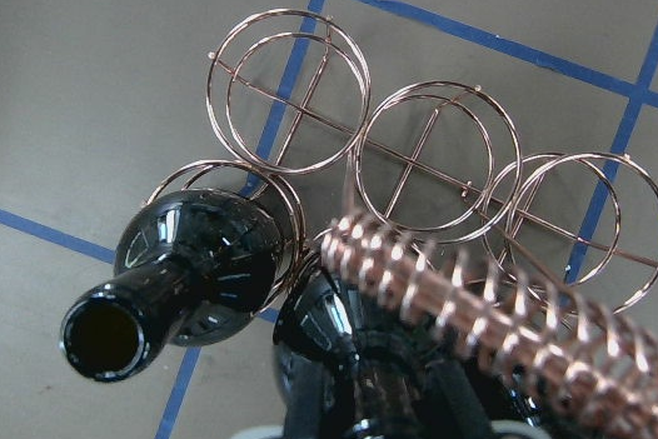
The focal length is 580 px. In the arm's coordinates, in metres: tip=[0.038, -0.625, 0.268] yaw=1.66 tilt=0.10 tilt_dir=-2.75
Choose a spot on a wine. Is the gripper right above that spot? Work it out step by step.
Wine: at (338, 328)
Spot straight below the gripper: (378, 398)
Gap right in the image ≈ -0.012 m
Gap up in the image ≈ 0.010 m
Image right, in the arm's axes = (cos(yaw), sin(yaw)) = (cos(1.66), sin(1.66)) = (-0.089, 0.996)
Image up, in the arm's axes = (-sin(yaw), cos(yaw)) = (-0.996, -0.089)
Move = gap right * image right + gap up * image up = -0.012 * (-0.089, 0.996) + 0.010 * (-0.996, -0.089) = (-0.009, -0.013) m
New position = tip + move = (0.038, -0.625) + (-0.009, -0.013) = (0.029, -0.638) m
Distance to move = sqrt((-0.009)^2 + (-0.013)^2) = 0.016 m
Lined up (within 0.02 m)? 0.016 < 0.02, so yes
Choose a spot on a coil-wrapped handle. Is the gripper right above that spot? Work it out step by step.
Coil-wrapped handle: at (519, 349)
Spot straight below the gripper: (378, 398)
Gap right in the image ≈ 0.040 m
Gap up in the image ≈ 0.012 m
Image right, in the arm's axes = (cos(yaw), sin(yaw)) = (cos(1.66), sin(1.66)) = (-0.089, 0.996)
Image up, in the arm's axes = (-sin(yaw), cos(yaw)) = (-0.996, -0.089)
Move = gap right * image right + gap up * image up = 0.040 * (-0.089, 0.996) + 0.012 * (-0.996, -0.089) = (-0.016, 0.039) m
New position = tip + move = (0.038, -0.625) + (-0.016, 0.039) = (0.022, -0.586) m
Distance to move = sqrt((-0.016)^2 + 0.039^2) = 0.042 m
Lined up (within 0.02 m)? 0.042 >= 0.02, so no
